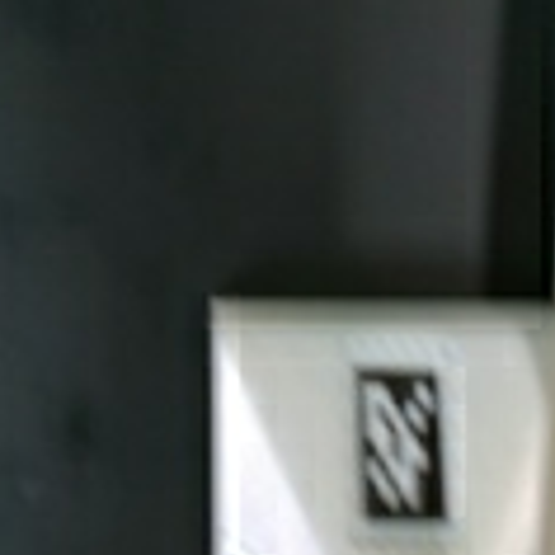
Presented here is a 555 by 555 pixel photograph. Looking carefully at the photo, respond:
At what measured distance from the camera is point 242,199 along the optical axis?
0.575 feet

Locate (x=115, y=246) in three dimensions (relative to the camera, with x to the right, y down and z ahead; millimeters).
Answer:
(-39, -4, 175)

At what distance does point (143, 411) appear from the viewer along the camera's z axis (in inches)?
7.23

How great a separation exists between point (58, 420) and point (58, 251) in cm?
2.5

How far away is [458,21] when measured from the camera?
17.2cm

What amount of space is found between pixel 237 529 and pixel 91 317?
4.5cm

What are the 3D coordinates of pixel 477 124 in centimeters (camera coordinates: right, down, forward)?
(4.7, -2.0, 17.7)

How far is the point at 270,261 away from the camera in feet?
0.586

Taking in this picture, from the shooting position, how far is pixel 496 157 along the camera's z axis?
179mm

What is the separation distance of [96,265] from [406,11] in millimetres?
80

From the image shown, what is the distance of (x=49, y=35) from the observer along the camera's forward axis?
163 mm

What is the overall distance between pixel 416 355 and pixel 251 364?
0.038 m

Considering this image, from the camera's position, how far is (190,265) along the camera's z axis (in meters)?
0.177

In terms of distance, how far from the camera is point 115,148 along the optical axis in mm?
170

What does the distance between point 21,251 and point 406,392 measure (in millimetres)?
92

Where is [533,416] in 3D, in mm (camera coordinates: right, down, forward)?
(60, 18, 177)

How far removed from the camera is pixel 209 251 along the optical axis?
0.580 feet
